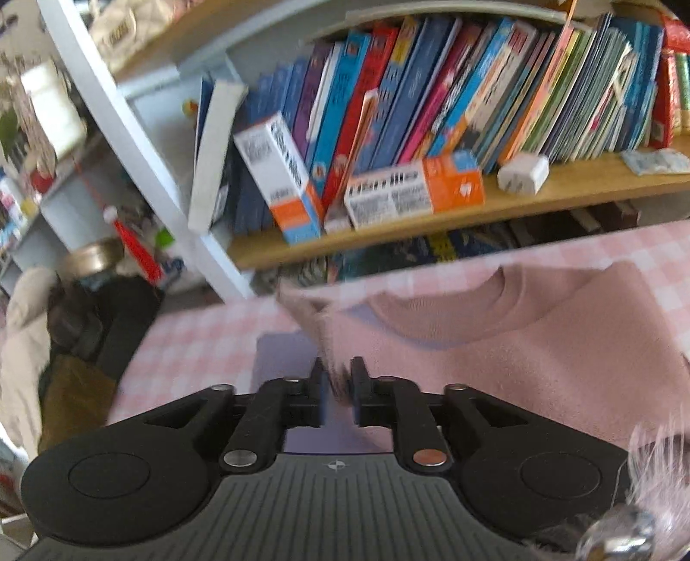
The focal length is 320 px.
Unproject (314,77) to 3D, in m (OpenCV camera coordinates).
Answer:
(-0.020, -0.221, 0.286)

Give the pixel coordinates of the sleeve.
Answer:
[311, 315]

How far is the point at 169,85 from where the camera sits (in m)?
0.338

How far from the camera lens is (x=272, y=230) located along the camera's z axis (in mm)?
424

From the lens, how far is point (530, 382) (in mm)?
179

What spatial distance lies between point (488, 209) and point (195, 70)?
1.554ft

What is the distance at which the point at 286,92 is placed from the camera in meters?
0.303

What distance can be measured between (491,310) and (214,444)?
0.234 meters

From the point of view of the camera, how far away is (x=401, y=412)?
7.5cm

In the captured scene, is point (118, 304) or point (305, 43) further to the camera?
point (118, 304)

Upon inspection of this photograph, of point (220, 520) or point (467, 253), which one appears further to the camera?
point (467, 253)

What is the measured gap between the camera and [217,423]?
0.071 metres

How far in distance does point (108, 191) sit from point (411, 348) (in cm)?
75.9

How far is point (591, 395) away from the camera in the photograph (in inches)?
5.90

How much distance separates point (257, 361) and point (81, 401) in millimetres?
282

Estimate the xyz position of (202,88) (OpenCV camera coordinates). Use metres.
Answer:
(-0.128, -0.194, 0.251)

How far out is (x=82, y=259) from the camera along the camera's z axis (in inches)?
17.84

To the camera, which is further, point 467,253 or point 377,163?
point 467,253
